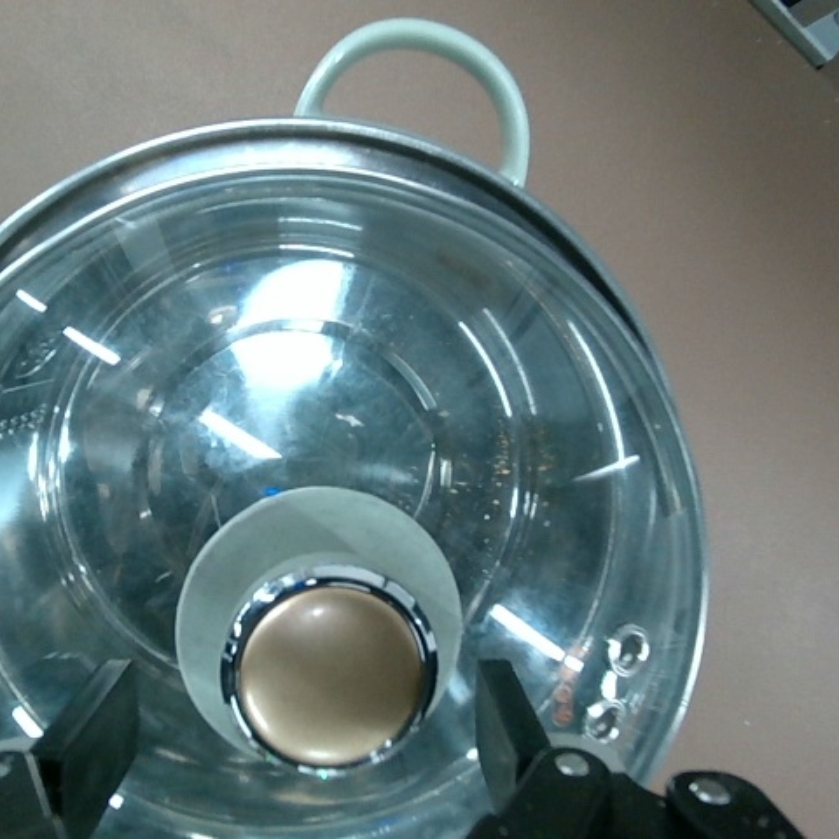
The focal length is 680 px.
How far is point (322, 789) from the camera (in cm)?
19.8
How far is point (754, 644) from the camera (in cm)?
38.2
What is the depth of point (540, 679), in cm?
19.8
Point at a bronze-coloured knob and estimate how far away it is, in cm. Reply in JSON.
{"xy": [329, 673], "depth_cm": 13.4}
